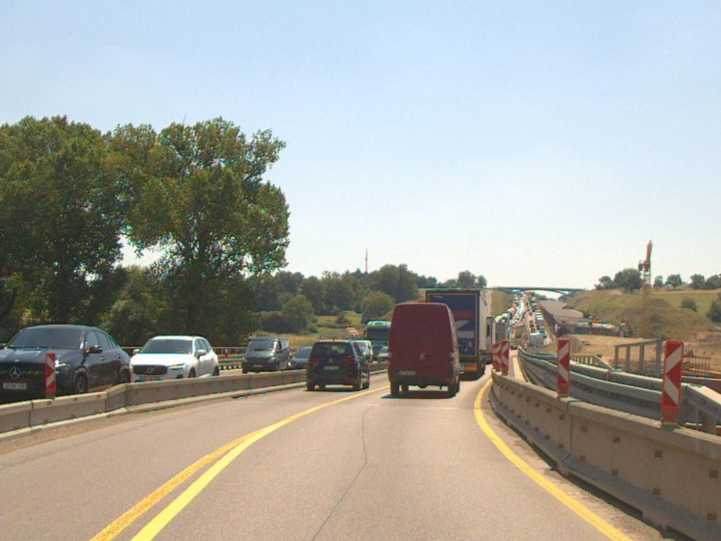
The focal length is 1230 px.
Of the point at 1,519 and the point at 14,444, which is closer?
the point at 1,519

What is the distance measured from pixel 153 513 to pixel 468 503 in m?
2.99

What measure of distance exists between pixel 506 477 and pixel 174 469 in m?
3.79

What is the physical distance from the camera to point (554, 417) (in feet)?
53.9

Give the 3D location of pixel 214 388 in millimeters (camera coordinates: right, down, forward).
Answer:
(-3689, 2833, 30919)

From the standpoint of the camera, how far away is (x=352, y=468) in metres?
14.3

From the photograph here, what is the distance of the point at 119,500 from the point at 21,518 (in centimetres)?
127

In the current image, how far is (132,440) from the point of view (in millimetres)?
18019

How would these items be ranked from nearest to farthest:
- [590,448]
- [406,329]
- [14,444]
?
[590,448] → [14,444] → [406,329]

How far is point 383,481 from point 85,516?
3805 mm

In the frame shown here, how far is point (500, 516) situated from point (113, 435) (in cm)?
939

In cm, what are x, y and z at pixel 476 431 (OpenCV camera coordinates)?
(197, 260, 2081)

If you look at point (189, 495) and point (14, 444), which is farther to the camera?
point (14, 444)

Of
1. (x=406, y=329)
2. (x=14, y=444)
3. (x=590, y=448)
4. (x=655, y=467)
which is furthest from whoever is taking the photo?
(x=406, y=329)

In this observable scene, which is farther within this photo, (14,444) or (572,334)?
(14,444)

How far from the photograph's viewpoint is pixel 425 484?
12.9 metres

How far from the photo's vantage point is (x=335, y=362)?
1556 inches

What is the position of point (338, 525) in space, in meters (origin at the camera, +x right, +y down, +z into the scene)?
(-0.17, 1.96, 9.87)

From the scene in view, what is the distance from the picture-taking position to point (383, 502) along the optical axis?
37.0 ft

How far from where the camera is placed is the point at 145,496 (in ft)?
38.1

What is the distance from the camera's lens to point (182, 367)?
1306 inches

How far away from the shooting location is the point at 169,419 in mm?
23040

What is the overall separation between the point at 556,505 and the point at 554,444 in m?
4.53
